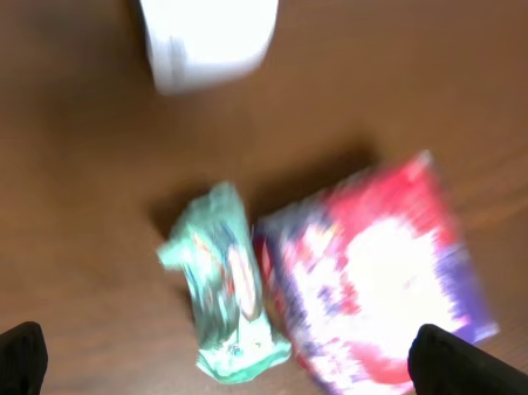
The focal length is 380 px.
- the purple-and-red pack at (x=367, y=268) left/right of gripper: Right
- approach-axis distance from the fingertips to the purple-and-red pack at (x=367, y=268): 5 in
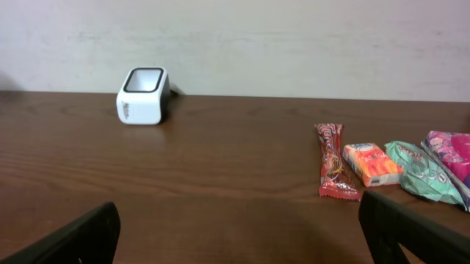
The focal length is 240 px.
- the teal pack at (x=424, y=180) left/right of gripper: Right
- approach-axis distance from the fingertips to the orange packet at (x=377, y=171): 8 in
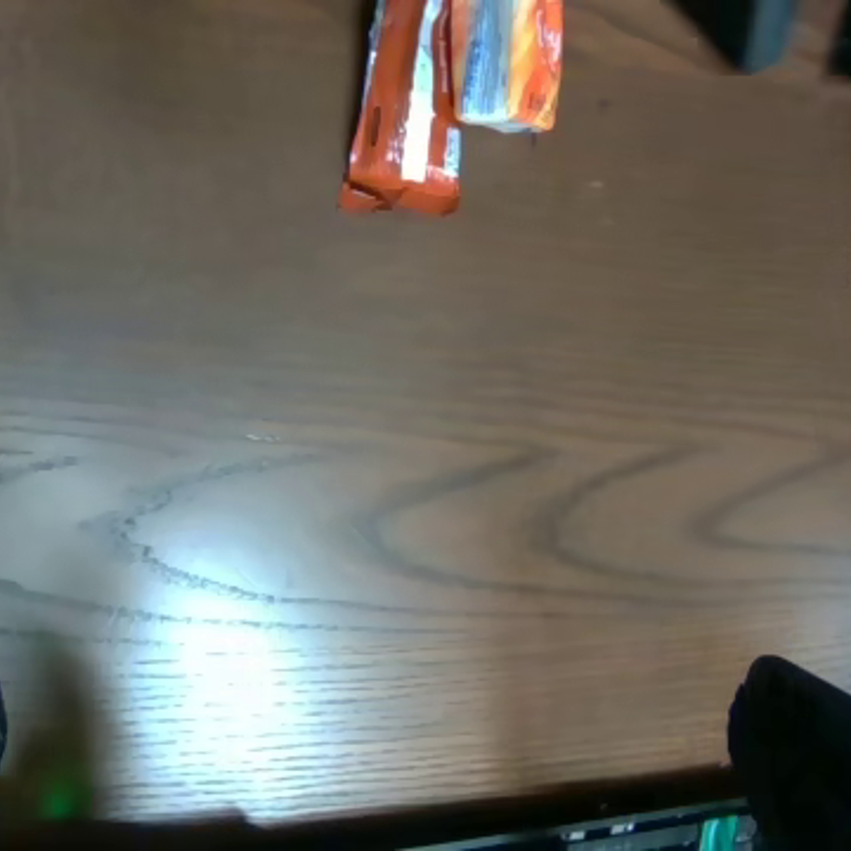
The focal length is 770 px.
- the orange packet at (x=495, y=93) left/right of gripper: Right
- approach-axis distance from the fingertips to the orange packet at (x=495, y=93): 10 in
